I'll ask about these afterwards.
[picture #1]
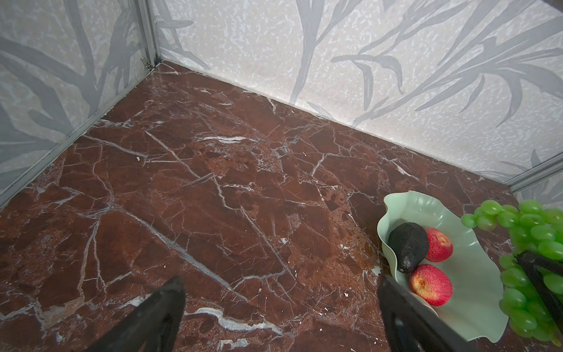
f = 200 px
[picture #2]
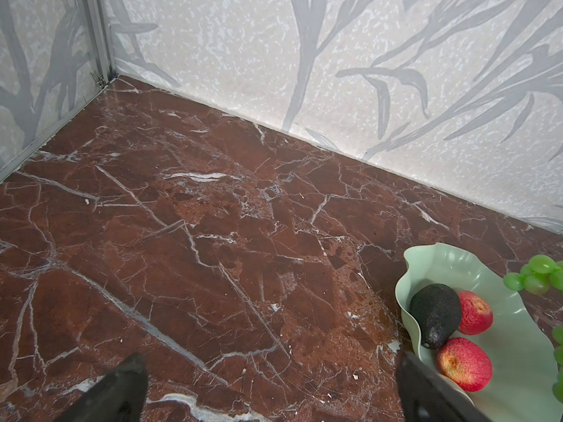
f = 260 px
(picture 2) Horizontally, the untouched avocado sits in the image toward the right.
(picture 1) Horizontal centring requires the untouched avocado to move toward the left.
